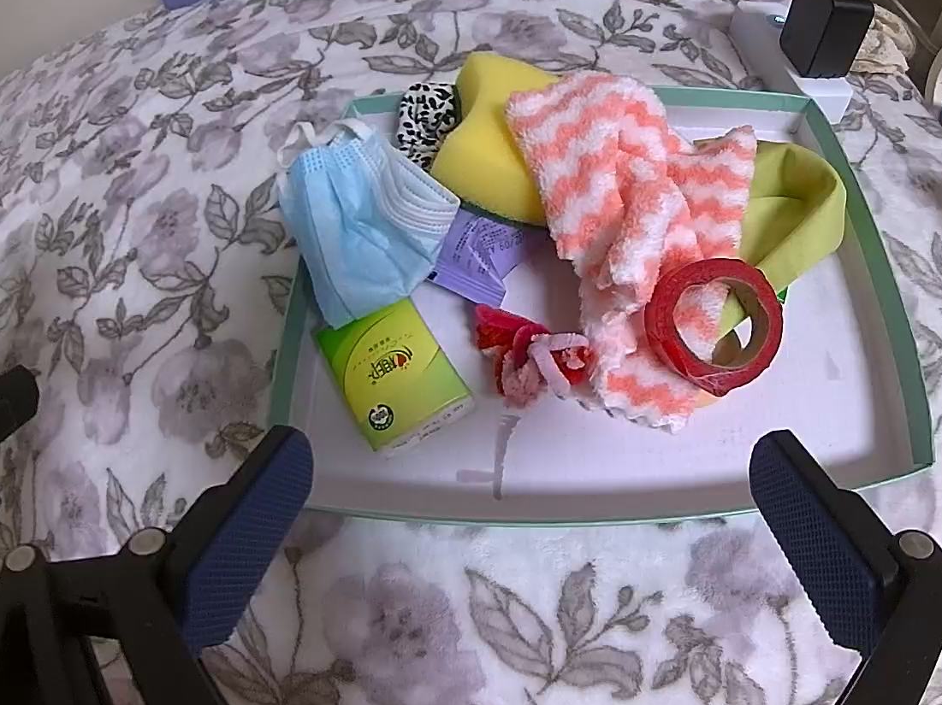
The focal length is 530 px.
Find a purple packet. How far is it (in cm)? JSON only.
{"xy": [475, 256], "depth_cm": 23.2}
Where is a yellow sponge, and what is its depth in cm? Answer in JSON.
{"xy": [488, 145], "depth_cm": 22.4}
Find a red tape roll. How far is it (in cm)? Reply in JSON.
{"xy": [714, 325], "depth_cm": 20.6}
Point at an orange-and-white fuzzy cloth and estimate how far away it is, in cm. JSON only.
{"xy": [620, 196], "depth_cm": 21.0}
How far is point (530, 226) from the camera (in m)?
0.254
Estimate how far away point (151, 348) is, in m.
0.251
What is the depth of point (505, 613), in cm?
18.3
